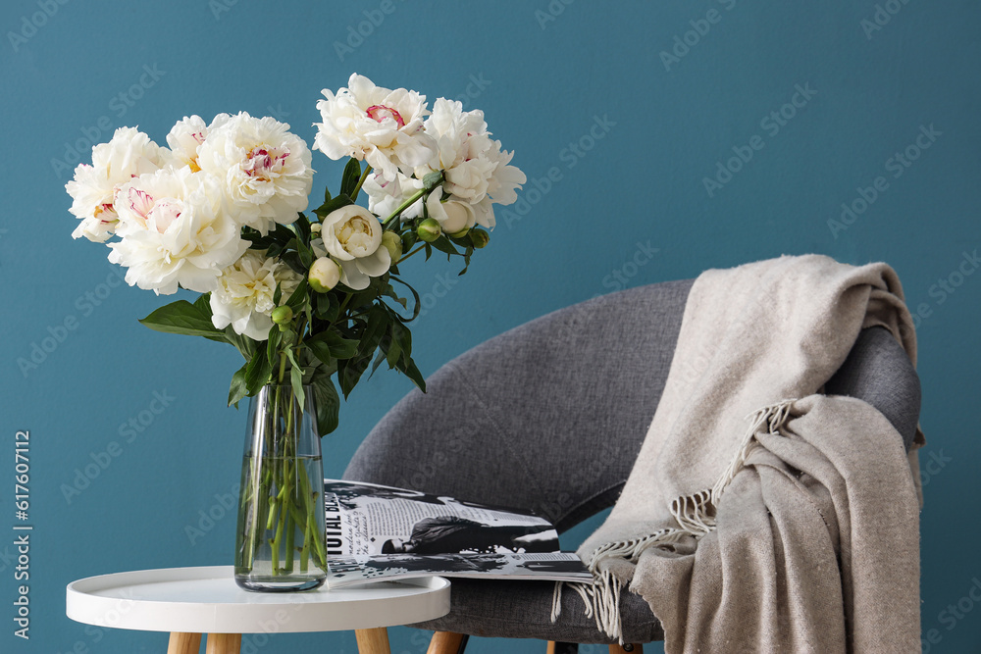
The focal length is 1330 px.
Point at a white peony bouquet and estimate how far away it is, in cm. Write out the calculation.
Pixel: (289, 251)
Endpoints: (74, 235), (513, 200)
Size in the image = sqrt((513 - 74)^2 + (235 - 200)^2) = 440 px
True size: about 43.6 cm
Depth = focal length * true size / size in the image = 1330 * 43.6 / 440 = 131.8 cm
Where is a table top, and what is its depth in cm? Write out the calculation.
Pixel: (245, 607)
Endpoints: (66, 601), (448, 607)
Size in the image = sqrt((448 - 66)^2 + (607 - 601)^2) = 382 px
True size: about 38.0 cm
Depth = focal length * true size / size in the image = 1330 * 38.0 / 382 = 132.3 cm
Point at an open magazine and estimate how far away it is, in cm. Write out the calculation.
Pixel: (436, 538)
Endpoints: (328, 525), (577, 556)
Size in the image = sqrt((577 - 328)^2 + (556 - 525)^2) = 251 px
True size: about 32.0 cm
Depth = focal length * true size / size in the image = 1330 * 32.0 / 251 = 169.6 cm
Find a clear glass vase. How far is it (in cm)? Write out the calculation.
Pixel: (281, 496)
Endpoints: (281, 590), (283, 386)
Size in the image = sqrt((283 - 281)^2 + (590 - 386)^2) = 204 px
True size: about 20.9 cm
Depth = focal length * true size / size in the image = 1330 * 20.9 / 204 = 136.3 cm
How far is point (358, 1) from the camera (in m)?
2.347
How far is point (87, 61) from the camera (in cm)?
229.2
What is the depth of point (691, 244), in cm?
236.1
